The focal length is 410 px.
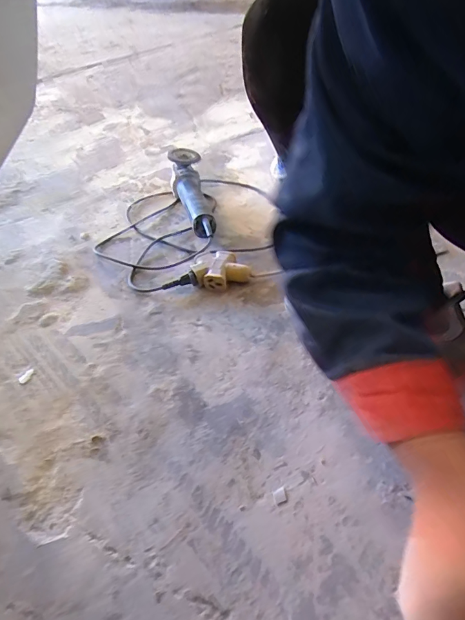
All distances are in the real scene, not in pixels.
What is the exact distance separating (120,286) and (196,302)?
0.174 m

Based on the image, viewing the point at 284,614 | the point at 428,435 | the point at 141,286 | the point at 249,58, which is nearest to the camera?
the point at 428,435

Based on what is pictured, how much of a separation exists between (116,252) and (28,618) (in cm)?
67.8

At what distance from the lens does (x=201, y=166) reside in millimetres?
1172

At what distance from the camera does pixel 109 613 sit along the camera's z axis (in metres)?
0.450

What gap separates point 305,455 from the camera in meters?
0.559

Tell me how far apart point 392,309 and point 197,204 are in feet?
2.408

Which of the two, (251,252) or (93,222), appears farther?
(93,222)

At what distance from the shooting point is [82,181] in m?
1.261

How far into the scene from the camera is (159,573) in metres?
0.474

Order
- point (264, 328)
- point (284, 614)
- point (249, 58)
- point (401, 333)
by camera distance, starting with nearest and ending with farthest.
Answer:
point (401, 333), point (249, 58), point (284, 614), point (264, 328)

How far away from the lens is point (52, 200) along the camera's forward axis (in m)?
1.179

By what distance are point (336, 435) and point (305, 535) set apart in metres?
0.138

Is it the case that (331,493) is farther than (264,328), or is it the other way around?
(264,328)

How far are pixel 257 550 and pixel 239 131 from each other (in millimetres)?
1303

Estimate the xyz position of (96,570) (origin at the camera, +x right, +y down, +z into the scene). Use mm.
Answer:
(-158, 301, 482)

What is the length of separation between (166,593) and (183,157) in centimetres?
94.7

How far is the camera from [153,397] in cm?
64.9

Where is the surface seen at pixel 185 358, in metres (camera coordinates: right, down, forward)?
(-0.081, 0.082, 0.702)

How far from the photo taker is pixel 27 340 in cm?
75.8

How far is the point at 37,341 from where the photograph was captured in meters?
0.755

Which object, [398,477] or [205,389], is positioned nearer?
[398,477]

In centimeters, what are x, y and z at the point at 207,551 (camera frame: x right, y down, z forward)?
(-2.9, 28.1, 48.7)
